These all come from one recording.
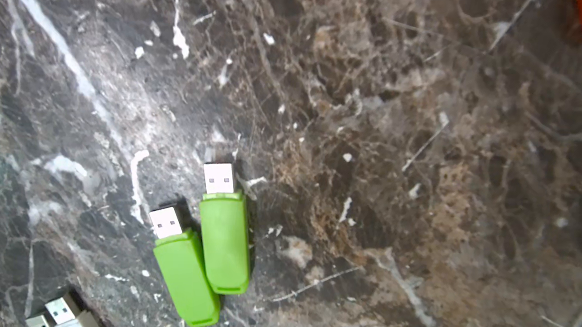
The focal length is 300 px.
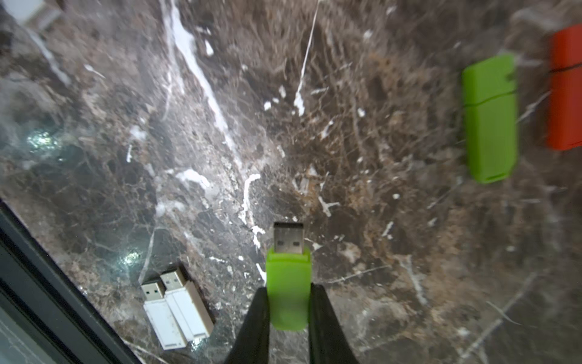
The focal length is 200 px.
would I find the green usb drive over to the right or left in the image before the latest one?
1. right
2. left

2

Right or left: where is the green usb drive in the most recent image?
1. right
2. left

1

